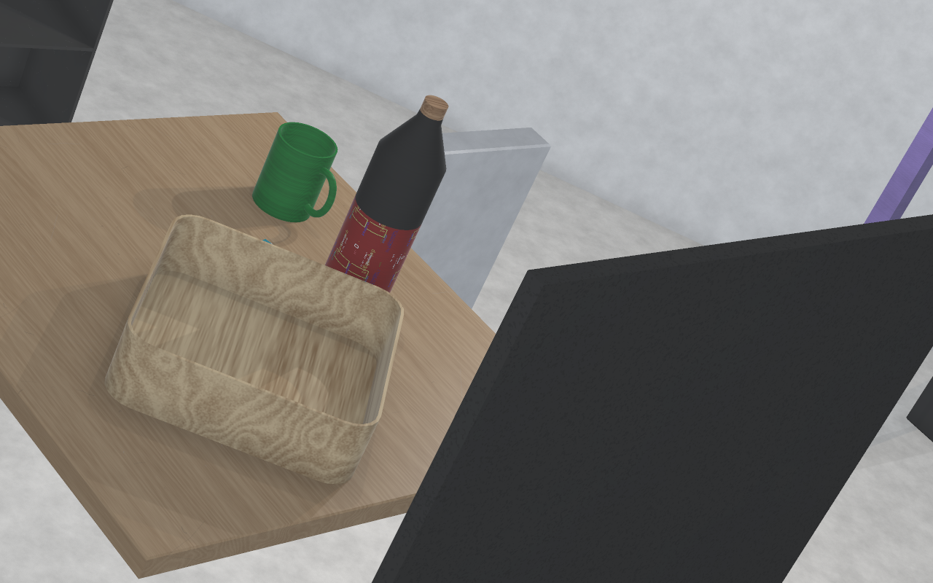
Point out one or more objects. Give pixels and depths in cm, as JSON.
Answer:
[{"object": "bin", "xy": [262, 343], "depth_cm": 241.3}]

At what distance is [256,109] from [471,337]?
94.80 inches

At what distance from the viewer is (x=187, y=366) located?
218.3cm

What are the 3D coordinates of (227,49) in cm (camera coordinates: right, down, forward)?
(-60.1, -61.0, 511.6)

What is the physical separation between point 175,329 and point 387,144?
0.332 m

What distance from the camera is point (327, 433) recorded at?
87.03 inches

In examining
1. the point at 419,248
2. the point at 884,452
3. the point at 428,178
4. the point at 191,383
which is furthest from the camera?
the point at 884,452

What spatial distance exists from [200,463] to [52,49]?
1.615 metres

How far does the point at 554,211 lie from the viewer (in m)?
5.096

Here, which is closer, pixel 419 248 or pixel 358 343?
pixel 358 343

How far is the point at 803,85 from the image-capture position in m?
5.027

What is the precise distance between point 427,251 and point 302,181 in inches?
47.05

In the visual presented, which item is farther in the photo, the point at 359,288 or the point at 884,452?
the point at 884,452

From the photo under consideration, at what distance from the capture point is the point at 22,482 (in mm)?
3484

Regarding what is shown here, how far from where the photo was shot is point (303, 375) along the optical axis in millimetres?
2392

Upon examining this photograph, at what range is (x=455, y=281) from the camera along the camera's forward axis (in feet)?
12.965

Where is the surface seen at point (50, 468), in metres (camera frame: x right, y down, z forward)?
(-0.724, 0.309, 3.541)

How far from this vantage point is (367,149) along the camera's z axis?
16.309 ft
